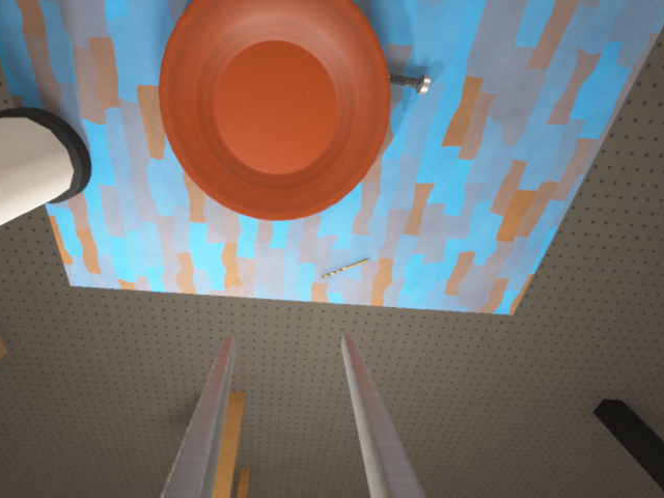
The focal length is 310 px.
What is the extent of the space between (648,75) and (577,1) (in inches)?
44.59

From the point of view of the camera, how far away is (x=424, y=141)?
32.3cm

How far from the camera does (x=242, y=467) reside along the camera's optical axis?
74.91 inches

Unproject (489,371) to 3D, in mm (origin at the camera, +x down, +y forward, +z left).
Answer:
(606, 1664, -755)

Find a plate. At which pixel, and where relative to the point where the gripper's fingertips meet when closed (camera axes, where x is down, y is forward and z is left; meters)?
(274, 103), offset (-0.166, 0.179, 0.040)

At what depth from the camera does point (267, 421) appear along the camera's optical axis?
1.710 metres

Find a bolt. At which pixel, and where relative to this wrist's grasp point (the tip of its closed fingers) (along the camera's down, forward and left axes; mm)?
[412,82], offset (-177, 182, -83)

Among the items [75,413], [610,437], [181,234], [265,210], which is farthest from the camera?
[610,437]

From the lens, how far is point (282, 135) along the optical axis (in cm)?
29.8

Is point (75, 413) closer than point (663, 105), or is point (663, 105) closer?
point (663, 105)

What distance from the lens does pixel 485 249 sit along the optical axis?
1.282 ft

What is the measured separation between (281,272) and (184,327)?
3.915ft

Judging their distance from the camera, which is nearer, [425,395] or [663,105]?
[663,105]

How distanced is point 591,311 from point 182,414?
2046 millimetres

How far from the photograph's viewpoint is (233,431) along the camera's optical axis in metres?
1.390

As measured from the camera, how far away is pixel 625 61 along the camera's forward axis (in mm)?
312

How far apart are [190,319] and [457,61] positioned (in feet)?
4.467

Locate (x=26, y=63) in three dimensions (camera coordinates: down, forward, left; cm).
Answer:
(-16.5, 24.4, 27.2)

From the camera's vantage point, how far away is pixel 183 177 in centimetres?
30.8
